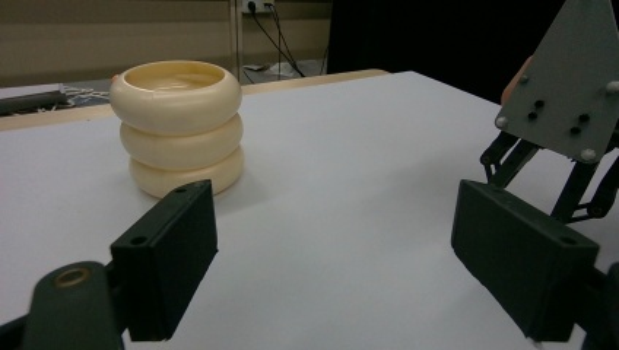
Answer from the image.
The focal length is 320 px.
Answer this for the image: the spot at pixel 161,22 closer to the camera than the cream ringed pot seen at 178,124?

No

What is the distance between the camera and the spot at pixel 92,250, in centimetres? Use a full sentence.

Looking through the camera, the spot at pixel 92,250 is about 22.2 centimetres away.

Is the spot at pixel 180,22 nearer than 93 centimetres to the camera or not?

No

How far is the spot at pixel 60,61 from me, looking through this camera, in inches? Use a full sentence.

Relative to the camera, the spot at pixel 60,61 sits at a depth of 50.5 inches.

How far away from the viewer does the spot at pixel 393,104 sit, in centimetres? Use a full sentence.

The spot at pixel 393,104 sits 52.2 centimetres from the camera.

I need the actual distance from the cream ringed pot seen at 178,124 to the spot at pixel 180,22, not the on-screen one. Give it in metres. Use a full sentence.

In the real scene, the cream ringed pot seen at 178,124 and the spot at pixel 180,22 are separated by 1.476 metres, point to point.

